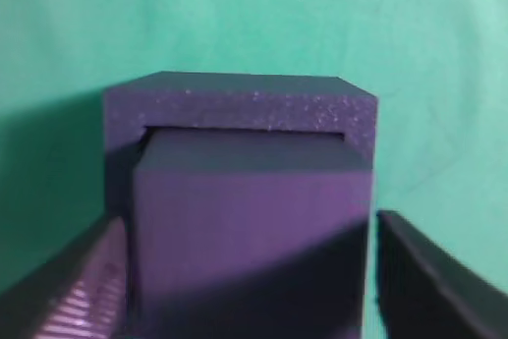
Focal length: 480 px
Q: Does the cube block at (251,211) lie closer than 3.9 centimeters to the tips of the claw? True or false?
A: true
